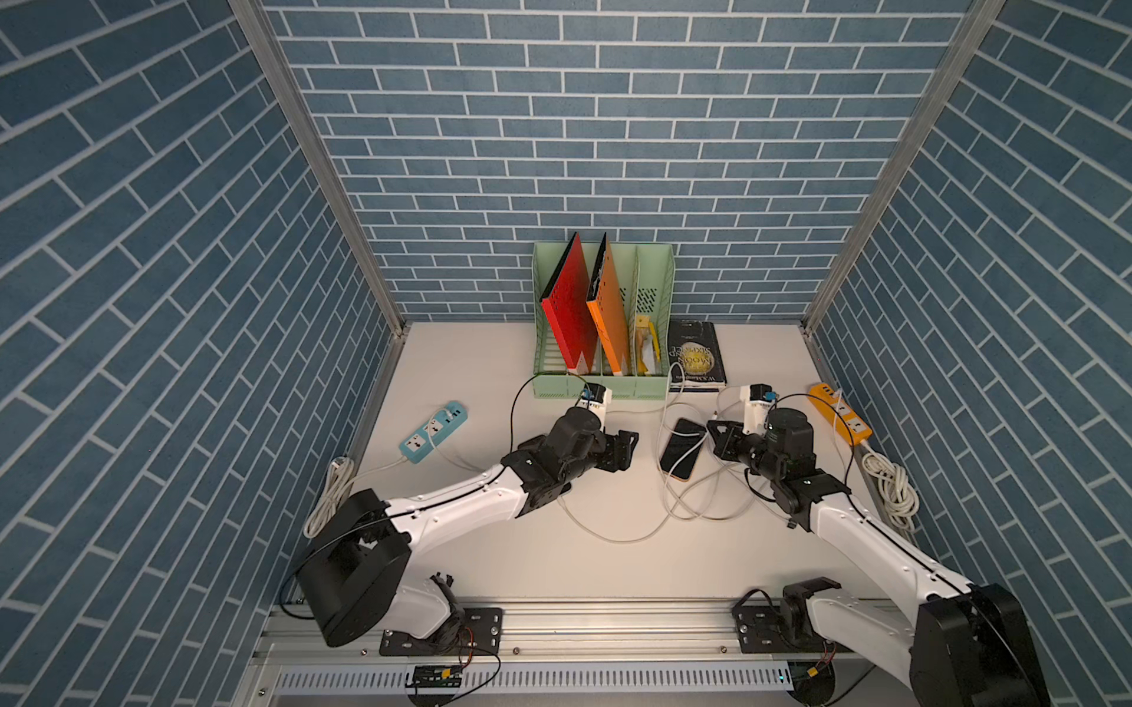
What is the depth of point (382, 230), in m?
1.05
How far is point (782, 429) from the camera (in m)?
0.66
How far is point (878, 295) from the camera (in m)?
1.00
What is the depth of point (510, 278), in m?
1.15
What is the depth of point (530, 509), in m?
0.62
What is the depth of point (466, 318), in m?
1.27
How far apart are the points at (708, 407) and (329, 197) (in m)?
0.99
